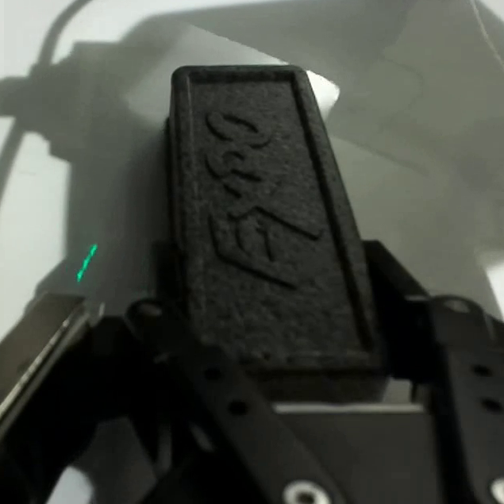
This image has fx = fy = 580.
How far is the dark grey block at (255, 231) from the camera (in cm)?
16.0
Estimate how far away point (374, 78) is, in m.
0.291
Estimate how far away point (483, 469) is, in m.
0.073
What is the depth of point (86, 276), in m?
0.175
